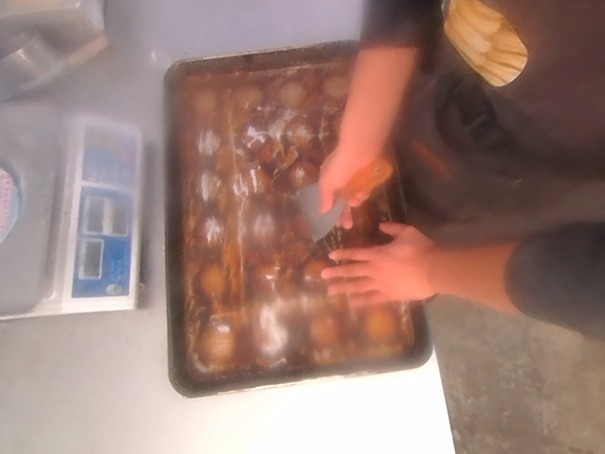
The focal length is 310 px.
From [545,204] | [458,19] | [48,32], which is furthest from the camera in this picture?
[48,32]

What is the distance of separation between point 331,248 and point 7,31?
76.9cm

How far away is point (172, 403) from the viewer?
1.732 ft

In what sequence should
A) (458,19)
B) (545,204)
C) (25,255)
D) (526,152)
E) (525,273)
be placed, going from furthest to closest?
(25,255), (545,204), (526,152), (525,273), (458,19)

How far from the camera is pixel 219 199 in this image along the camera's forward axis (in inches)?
23.07

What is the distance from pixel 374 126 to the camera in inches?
16.53

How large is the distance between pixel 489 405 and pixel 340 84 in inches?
52.22

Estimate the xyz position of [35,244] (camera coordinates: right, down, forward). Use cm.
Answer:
(-39.3, 2.6, 45.7)

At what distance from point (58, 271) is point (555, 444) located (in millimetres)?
1742

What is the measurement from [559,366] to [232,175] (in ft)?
5.072

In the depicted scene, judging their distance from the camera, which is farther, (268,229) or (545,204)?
(268,229)

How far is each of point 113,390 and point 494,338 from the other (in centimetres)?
142.8

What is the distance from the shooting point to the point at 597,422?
126.8 centimetres

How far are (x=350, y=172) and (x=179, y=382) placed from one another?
0.397 metres

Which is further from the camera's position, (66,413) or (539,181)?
(66,413)

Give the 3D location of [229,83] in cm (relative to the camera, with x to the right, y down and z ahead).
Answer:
(-15.2, -29.8, 64.5)

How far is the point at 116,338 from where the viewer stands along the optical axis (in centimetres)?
53.0

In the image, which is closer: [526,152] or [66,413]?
[526,152]

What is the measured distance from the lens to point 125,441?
0.500 meters

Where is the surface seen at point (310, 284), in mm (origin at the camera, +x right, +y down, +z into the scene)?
(15, 101, 542)

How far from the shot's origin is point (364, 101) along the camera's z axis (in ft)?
1.352

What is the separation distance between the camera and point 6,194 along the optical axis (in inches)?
19.25

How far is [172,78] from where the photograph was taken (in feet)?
2.011
